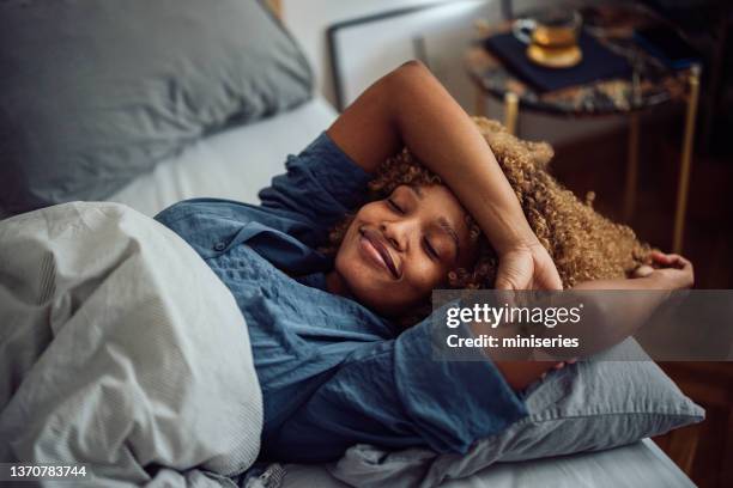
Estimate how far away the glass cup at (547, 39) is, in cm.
147.3
